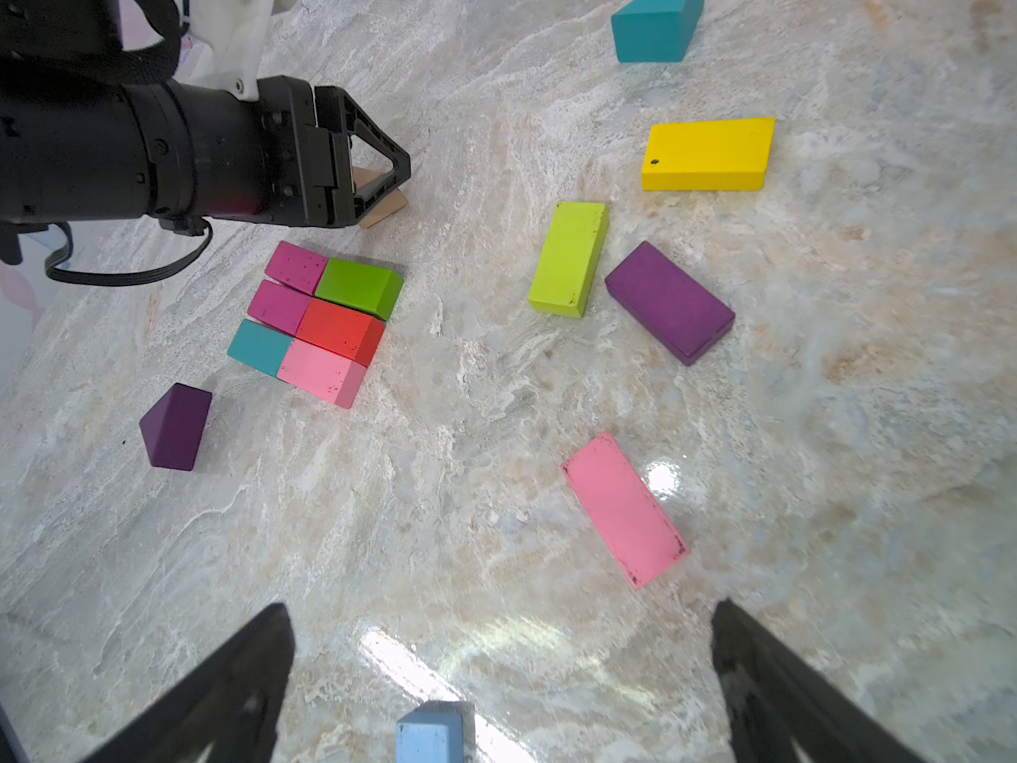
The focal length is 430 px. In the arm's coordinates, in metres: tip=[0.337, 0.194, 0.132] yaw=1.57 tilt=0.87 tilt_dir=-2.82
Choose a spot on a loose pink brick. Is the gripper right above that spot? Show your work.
Loose pink brick: pixel (625, 509)
Going straight down, the gripper lands at: (599, 585)
Offset right in the picture ≈ 0.016 m
Offset up in the picture ≈ 0.031 m
Picture right, in the arm's axes = (cos(yaw), sin(yaw)) = (cos(1.57), sin(1.57)) = (0.001, 1.000)
Picture up, in the arm's axes = (-sin(yaw), cos(yaw)) = (-1.000, 0.001)
Move = offset right × picture right + offset up × picture up = 0.016 × (0.001, 1.000) + 0.031 × (-1.000, 0.001) = (-0.031, 0.016) m
New position = tip + move = (0.337, 0.194) + (-0.031, 0.016) = (0.306, 0.210) m
Distance to move = √((-0.031)² + 0.016²) = 0.035 m
Lined up (within 0.02 m)? 0.035 ≥ 0.02, so no
